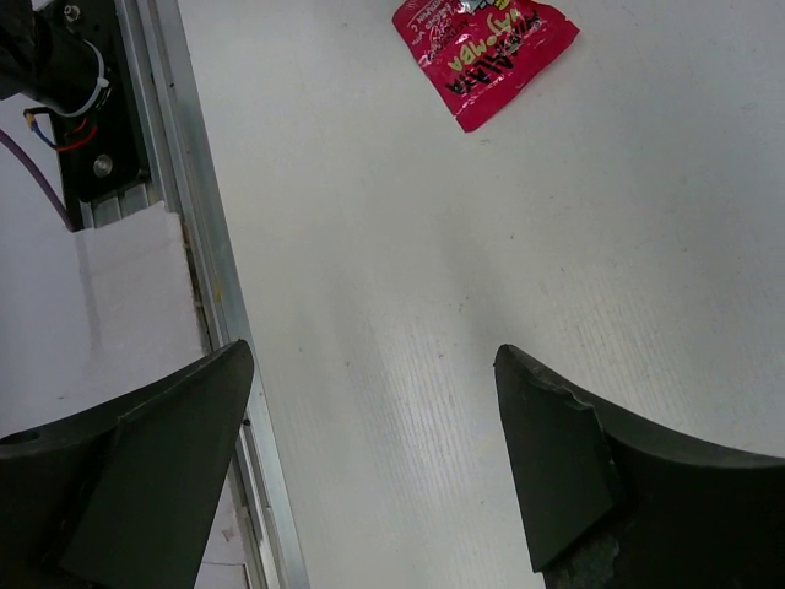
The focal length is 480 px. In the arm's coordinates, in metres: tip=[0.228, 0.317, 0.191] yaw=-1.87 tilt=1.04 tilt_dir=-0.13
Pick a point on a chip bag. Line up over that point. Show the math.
Chip bag: pixel (481, 49)
Going straight down, the gripper lands at: (454, 359)
Error right in the image ≈ 0.023 m
Error up in the image ≈ 0.204 m
Image right, in the arm's axes = (cos(yaw), sin(yaw)) = (cos(-1.87), sin(-1.87)) = (-0.295, -0.956)
Image up, in the arm's axes = (-sin(yaw), cos(yaw)) = (0.956, -0.295)
Move = error right × image right + error up × image up = 0.023 × (-0.295, -0.956) + 0.204 × (0.956, -0.295) = (0.188, -0.082) m
Goal = tip + move = (0.228, 0.317) + (0.188, -0.082) = (0.416, 0.235) m
Distance to move = √(0.188² + (-0.082)²) = 0.205 m
Lined up already (within 0.02 m)? 0.205 ≥ 0.02, so no
